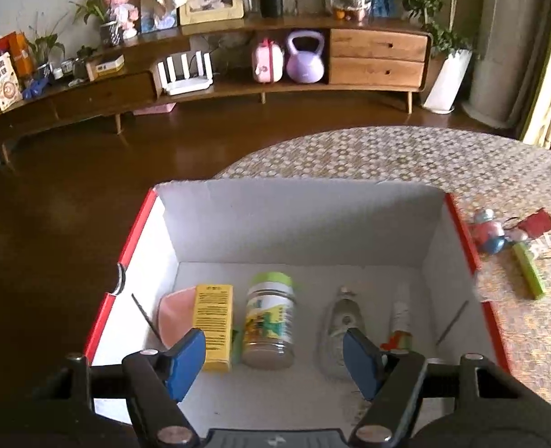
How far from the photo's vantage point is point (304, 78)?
5.006ft

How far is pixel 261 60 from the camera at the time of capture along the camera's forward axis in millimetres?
1465

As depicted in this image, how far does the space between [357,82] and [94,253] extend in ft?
4.589

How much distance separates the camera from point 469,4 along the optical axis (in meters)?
1.336

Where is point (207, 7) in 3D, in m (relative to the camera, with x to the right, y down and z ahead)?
(-0.346, -1.128, 1.480)

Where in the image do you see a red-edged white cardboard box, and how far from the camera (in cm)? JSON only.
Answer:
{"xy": [300, 210], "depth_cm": 31.6}

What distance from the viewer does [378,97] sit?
181.0 centimetres

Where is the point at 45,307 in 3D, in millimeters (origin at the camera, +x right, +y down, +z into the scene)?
(-783, 265, 936)

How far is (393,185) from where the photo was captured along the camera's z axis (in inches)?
11.41

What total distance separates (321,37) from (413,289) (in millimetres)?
1438

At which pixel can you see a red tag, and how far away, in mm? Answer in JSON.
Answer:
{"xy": [534, 222], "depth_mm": 354}

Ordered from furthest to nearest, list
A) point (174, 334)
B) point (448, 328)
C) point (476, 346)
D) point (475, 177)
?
point (475, 177)
point (174, 334)
point (448, 328)
point (476, 346)

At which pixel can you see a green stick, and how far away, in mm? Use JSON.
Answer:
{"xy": [527, 269], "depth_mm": 333}

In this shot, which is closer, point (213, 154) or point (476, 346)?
point (476, 346)

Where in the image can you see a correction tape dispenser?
(339, 328)

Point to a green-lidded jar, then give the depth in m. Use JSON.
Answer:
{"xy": [269, 319], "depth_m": 0.270}

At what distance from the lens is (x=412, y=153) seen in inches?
20.58

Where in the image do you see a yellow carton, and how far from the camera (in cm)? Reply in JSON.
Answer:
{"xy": [213, 324], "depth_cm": 25.9}

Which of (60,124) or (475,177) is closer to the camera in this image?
(475,177)

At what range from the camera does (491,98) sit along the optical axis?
155.2cm

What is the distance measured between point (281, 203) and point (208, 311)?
11.7 cm

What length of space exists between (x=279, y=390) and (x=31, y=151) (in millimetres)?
2157

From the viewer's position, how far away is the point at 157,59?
4.885ft
